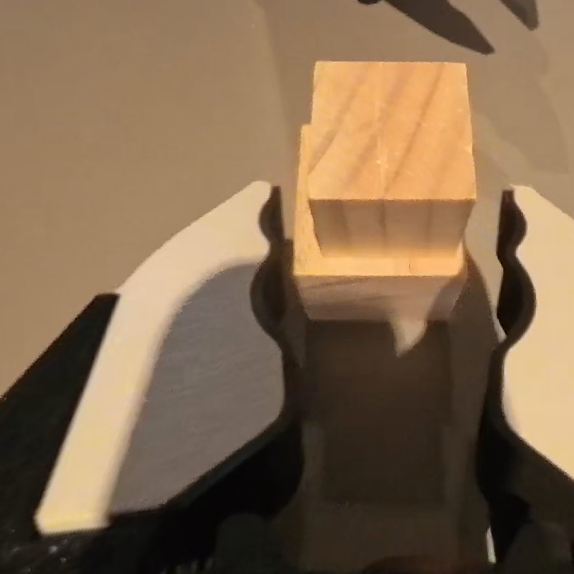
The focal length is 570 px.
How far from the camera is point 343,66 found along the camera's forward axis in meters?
0.14

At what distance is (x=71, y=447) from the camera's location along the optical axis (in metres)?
0.07

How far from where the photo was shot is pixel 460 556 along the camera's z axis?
182 mm

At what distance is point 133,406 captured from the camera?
7.9 centimetres

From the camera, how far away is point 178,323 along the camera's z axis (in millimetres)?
90
